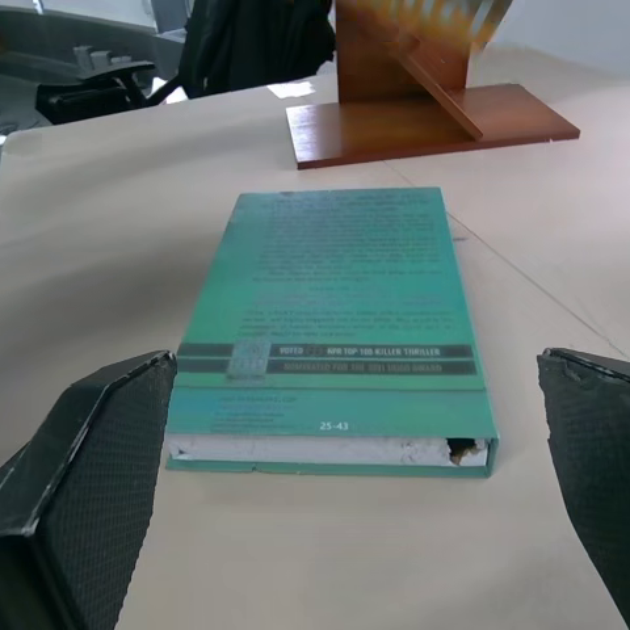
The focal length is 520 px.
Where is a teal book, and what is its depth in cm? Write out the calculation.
Position in the image: (331, 361)
Edges: (187, 328), (473, 333)
Span in the image = sqrt((473 - 187)^2 + (333 - 328)^2) = 286 px
Physical span: about 15.4 cm
Distance from the camera = focal length * physical span / span in the image = 520 * 15.4 / 286 = 28.0 cm
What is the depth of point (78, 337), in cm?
33.8
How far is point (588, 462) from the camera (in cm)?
8.1
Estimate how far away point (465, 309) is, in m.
0.281
